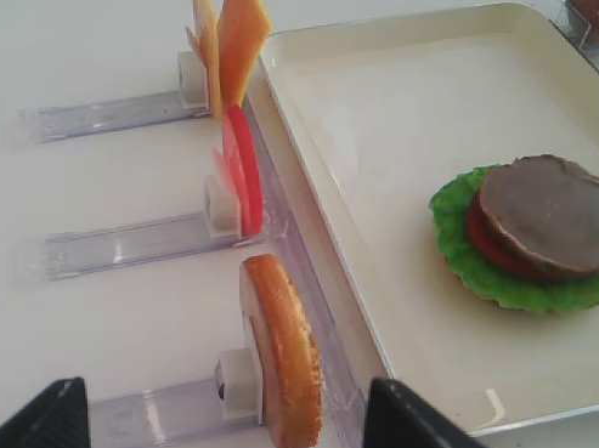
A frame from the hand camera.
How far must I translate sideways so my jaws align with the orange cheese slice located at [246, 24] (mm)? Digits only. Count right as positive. +20
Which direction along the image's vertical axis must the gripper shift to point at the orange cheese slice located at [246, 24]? up
